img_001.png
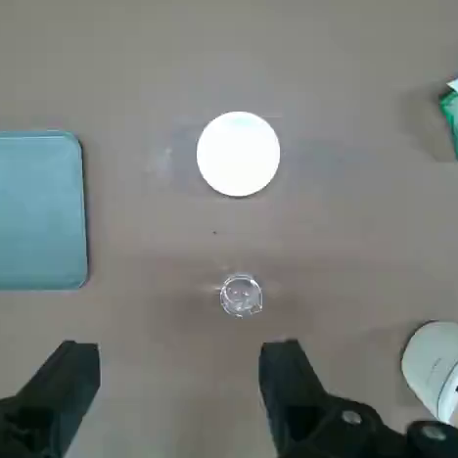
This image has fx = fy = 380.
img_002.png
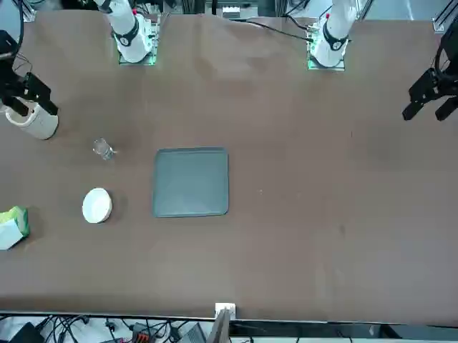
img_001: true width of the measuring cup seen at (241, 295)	7.0 cm
